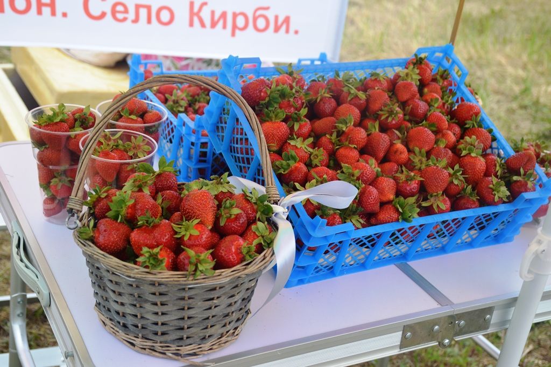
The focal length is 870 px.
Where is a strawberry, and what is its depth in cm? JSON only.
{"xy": [107, 235], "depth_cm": 84.9}
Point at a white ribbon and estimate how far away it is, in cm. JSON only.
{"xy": [284, 227], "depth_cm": 89.2}
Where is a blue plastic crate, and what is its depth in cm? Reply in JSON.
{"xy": [176, 129], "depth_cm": 115.7}
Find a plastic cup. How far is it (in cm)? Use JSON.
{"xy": [55, 161], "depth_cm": 102.6}
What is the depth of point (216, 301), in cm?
84.8
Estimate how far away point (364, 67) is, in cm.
120.1
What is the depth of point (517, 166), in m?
1.11
